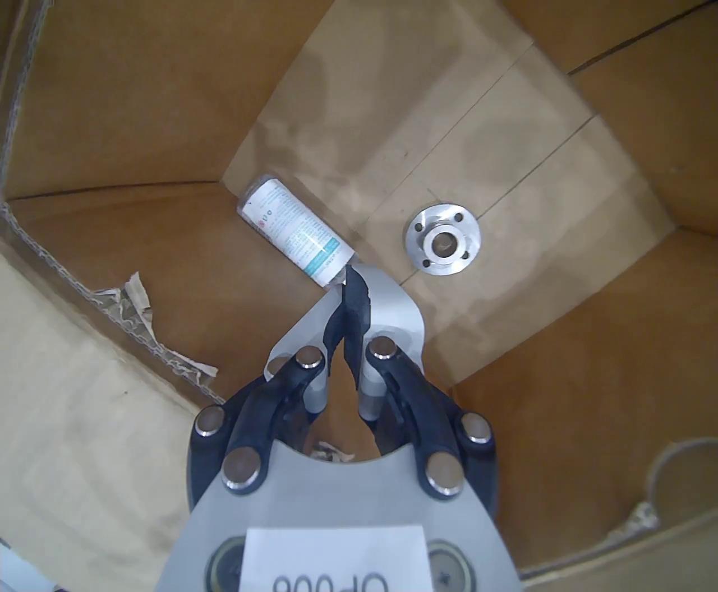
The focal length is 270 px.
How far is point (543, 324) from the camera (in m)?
0.225
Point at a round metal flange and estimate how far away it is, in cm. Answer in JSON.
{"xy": [442, 241], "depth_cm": 21.5}
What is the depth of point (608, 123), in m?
0.161
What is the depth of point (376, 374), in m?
0.084
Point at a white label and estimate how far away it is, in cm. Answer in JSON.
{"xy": [272, 210], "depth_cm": 20.4}
